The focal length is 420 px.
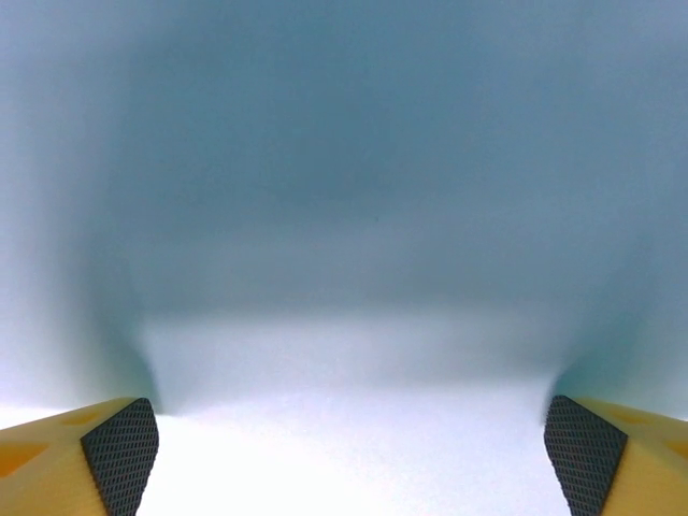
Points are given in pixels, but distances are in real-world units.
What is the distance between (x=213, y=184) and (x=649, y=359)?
9.8 centimetres

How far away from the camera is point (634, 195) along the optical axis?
0.08m

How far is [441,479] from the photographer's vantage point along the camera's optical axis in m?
0.11

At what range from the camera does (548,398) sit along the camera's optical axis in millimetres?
95

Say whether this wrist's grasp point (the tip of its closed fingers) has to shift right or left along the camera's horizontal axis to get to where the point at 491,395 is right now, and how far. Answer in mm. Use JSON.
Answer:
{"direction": "right", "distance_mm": 32}

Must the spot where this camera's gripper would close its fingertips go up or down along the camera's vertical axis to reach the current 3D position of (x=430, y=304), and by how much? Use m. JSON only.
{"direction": "up", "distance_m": 0.026}

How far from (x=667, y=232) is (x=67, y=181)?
114 millimetres

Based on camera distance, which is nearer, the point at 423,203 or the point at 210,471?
the point at 423,203

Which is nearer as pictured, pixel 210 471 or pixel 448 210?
pixel 448 210

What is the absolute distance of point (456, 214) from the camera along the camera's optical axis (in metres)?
0.08

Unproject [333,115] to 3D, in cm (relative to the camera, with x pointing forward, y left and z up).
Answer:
(7.3, 0.2, 2.5)

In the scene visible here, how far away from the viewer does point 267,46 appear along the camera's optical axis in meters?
0.07

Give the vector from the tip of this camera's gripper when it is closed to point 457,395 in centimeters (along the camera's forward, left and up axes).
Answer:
(0.2, -2.4, 0.5)

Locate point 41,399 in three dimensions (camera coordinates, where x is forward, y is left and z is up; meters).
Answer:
(0.100, 0.073, -0.033)

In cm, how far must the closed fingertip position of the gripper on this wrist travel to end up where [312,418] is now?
1.1

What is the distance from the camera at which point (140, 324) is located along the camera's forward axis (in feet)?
0.30

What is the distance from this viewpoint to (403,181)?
7.7cm

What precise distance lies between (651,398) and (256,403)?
0.09m

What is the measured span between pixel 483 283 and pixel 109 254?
2.96 inches

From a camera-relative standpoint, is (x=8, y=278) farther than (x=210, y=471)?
No

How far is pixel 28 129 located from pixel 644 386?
0.14 meters

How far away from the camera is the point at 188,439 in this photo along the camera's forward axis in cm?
10.3

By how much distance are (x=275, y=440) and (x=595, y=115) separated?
0.10 m

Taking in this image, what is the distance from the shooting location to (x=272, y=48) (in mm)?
69

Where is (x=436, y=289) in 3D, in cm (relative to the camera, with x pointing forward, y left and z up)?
(8.5, -1.8, -0.6)
